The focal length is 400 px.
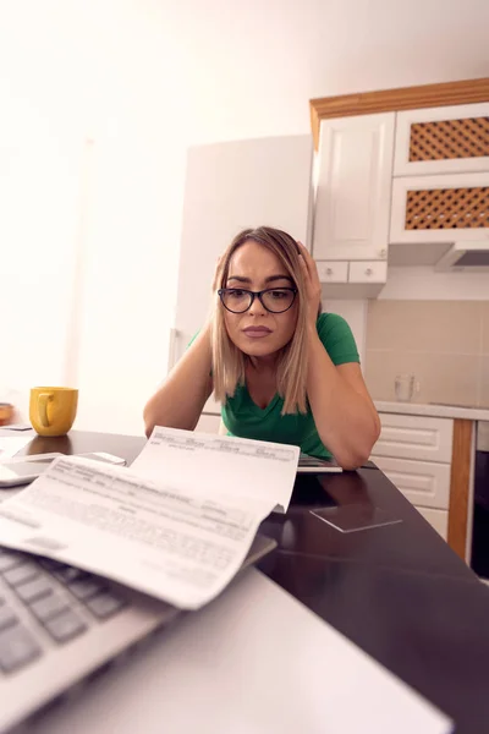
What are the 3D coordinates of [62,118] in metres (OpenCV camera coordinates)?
(-1.24, -1.71, 2.73)

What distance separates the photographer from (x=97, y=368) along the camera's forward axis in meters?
2.98

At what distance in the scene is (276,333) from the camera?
895mm

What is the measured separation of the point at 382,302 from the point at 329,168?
2.67 ft

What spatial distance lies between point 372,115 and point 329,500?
87.0 inches

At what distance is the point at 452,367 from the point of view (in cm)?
229

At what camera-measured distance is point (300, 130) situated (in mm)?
2562

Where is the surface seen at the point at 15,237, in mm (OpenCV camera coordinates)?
(-1774, -998, 3084)

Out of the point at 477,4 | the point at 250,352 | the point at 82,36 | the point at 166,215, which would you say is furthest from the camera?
the point at 166,215

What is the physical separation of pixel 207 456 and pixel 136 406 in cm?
244

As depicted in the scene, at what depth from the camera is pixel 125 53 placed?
2.04 m

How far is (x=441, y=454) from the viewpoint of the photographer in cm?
173

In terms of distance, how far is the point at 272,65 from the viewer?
2.00 metres

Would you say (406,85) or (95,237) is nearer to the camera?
(406,85)

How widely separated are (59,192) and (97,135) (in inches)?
20.1

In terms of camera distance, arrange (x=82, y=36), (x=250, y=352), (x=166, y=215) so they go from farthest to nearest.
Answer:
(x=166, y=215)
(x=82, y=36)
(x=250, y=352)

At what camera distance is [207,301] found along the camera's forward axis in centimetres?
192

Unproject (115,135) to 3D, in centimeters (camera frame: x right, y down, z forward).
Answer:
(-94, -169, 291)

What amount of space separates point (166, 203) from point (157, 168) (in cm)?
29

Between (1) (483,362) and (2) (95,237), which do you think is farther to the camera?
(2) (95,237)

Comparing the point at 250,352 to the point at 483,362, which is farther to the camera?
the point at 483,362

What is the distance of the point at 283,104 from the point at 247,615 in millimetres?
2663

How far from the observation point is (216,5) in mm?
1688
